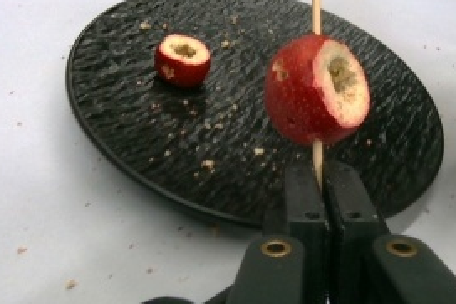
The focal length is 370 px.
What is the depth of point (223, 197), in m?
0.149
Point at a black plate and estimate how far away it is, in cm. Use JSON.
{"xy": [191, 140], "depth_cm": 17.5}
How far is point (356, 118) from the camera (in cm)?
8.4
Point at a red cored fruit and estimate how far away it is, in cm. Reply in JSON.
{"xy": [181, 56], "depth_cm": 19.0}
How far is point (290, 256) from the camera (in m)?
0.069
